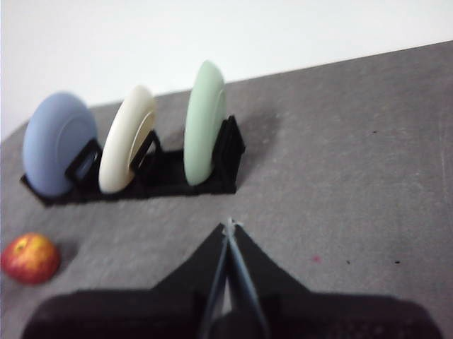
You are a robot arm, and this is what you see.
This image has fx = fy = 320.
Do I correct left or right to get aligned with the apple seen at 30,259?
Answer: To grasp the apple seen at 30,259, the jaws have to slide left.
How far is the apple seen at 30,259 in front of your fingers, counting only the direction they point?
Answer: To be level with the apple seen at 30,259, the gripper must still advance 0.260 meters.
